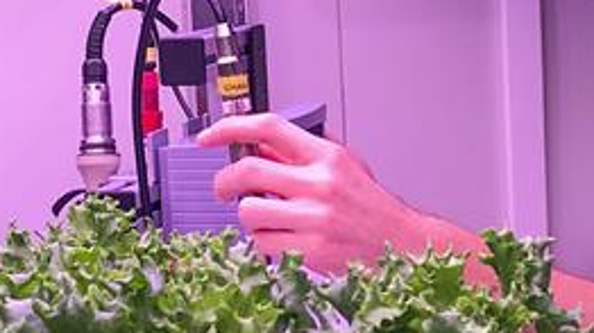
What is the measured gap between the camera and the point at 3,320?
1303 millimetres

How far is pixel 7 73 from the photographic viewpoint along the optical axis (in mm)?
3744

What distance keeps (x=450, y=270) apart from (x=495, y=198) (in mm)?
2562

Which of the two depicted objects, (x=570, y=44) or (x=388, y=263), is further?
(x=570, y=44)

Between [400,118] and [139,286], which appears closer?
[139,286]

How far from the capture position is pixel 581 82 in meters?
3.87

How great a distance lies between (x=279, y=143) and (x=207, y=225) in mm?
581

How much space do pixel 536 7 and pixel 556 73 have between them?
169 millimetres

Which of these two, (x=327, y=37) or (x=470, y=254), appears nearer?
(x=470, y=254)

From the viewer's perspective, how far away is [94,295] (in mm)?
1362

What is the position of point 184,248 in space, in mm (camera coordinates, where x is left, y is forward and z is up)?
(120, 1785, -87)

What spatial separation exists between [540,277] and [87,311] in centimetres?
37

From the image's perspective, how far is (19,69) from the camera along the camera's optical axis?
3742mm

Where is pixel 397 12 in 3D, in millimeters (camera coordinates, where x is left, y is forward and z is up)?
(-233, 3849, 356)

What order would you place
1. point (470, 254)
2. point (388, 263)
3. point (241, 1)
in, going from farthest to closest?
point (241, 1) → point (470, 254) → point (388, 263)

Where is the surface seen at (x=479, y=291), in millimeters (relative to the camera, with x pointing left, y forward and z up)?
(-150, 1355, -102)

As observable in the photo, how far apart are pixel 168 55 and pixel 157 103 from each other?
0.67 meters

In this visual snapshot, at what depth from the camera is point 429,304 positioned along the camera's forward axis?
1328 millimetres

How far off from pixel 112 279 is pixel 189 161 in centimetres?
95

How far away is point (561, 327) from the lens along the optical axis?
137 centimetres

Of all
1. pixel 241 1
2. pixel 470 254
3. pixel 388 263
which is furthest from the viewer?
pixel 241 1

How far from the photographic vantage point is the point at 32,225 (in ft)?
12.4

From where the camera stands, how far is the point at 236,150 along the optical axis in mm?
1985
